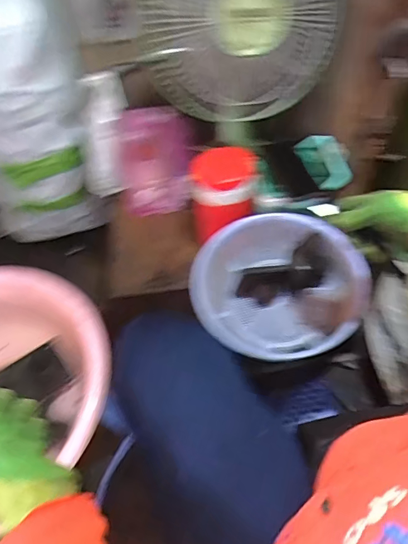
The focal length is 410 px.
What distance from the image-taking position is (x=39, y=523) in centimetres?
28.8

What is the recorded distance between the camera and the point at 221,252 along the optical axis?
739 mm

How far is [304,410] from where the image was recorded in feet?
2.676

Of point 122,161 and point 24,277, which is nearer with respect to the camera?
point 24,277

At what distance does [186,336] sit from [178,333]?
1.8cm

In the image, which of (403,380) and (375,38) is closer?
(375,38)

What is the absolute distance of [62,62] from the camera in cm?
103.2

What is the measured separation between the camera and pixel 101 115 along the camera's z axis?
918 millimetres

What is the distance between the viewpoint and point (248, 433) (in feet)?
2.447

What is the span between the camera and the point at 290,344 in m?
0.682

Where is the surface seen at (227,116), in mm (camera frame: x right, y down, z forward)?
(47, -308, 810)

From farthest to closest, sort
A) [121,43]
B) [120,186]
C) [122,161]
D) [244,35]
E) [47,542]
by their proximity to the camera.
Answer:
[121,43] > [120,186] > [122,161] > [244,35] > [47,542]

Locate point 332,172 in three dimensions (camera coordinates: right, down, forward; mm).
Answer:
(234, -181, 743)

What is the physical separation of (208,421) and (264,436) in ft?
0.343

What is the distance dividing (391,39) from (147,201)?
59.1 cm

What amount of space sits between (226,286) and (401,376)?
1.706 feet

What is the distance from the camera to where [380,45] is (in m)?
0.607

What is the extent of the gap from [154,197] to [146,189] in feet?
0.099

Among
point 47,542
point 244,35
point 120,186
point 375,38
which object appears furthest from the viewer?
point 120,186

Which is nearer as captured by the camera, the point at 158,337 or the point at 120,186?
the point at 158,337

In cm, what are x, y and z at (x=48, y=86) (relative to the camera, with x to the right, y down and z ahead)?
(-40.6, -48.4, 106.2)

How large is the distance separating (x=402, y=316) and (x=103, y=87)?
837mm

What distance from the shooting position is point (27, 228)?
4.756 feet
